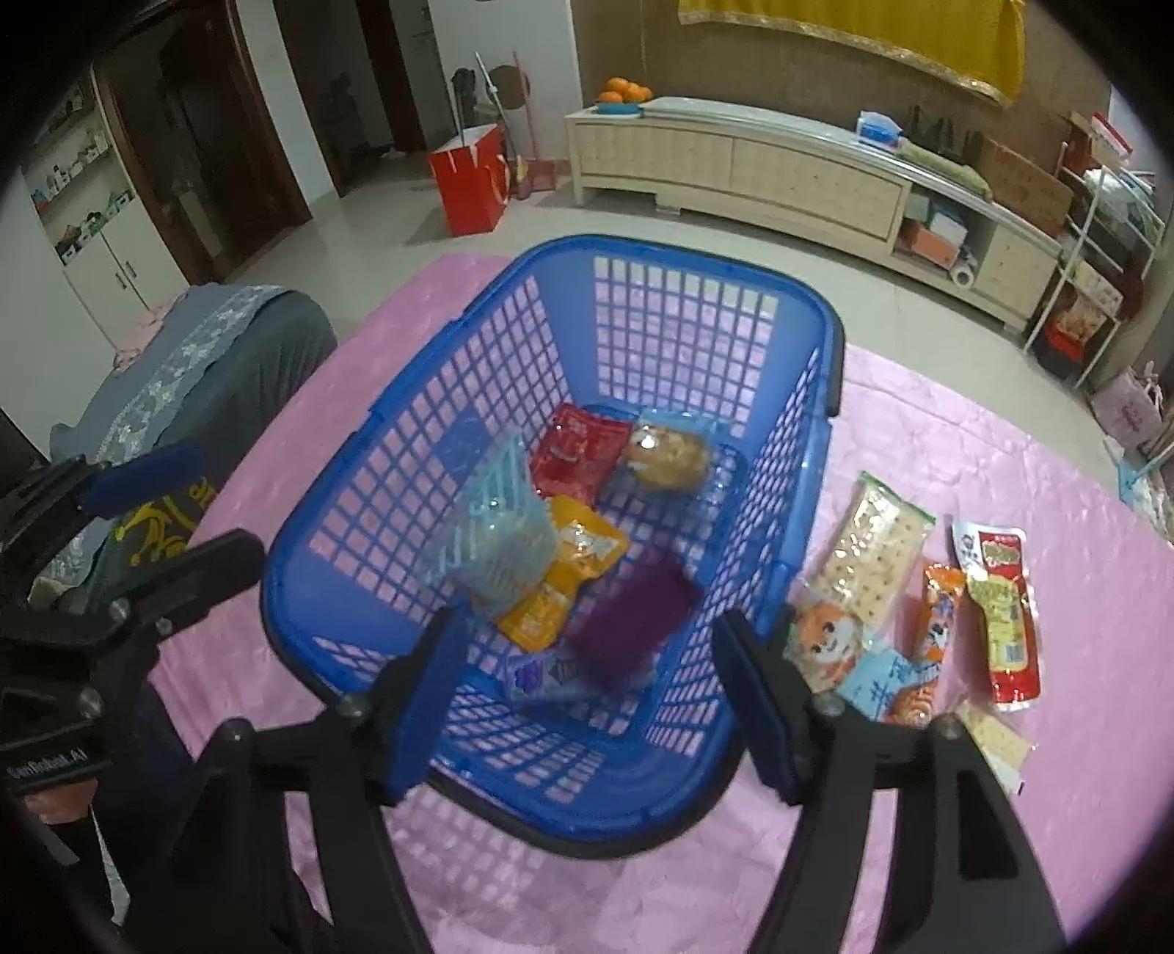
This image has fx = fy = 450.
Q: what's the real distance the orange cartoon packet near column 825, row 638 to the small purple-and-white pack near column 547, row 678
(in centimeters)
A: around 13.7 centimetres
Q: Identify whichever of the light-blue packet near column 891, row 682 and the wrapped round bun lies farther from the camera.
A: the wrapped round bun
Q: From the wrapped round bun near column 668, row 456, how far is the thin orange stick near column 938, row 609 (centimeters)?
A: around 19.3 centimetres
Q: How much jaw opening does the red packet near column 579, row 448 require (centimeters)?
A: around 5.2 centimetres
Q: Can you tell how far the long cracker pack near column 872, row 551 is from the camera (centimeters)?
A: around 23.5 centimetres
